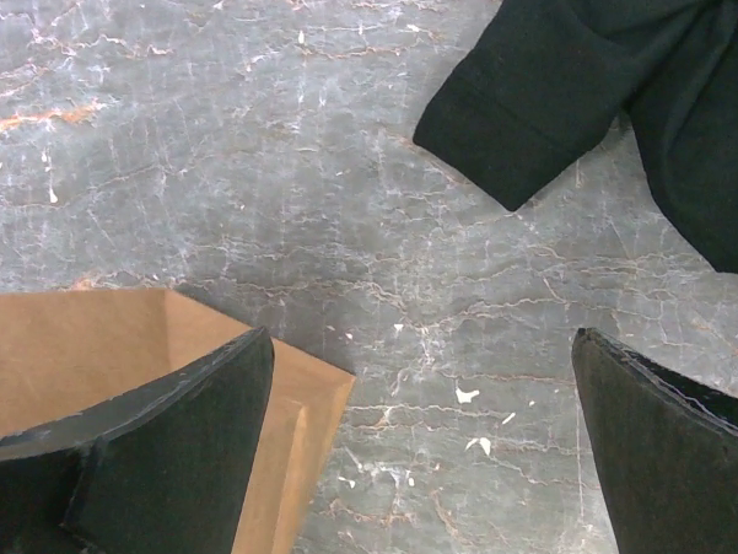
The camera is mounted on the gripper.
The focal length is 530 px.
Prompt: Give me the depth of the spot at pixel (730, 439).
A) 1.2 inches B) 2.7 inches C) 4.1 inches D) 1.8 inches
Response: B

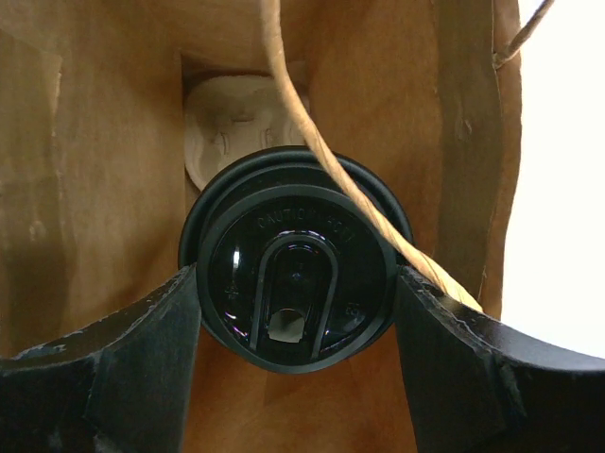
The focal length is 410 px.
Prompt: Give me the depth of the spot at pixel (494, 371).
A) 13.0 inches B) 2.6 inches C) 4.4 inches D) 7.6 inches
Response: B

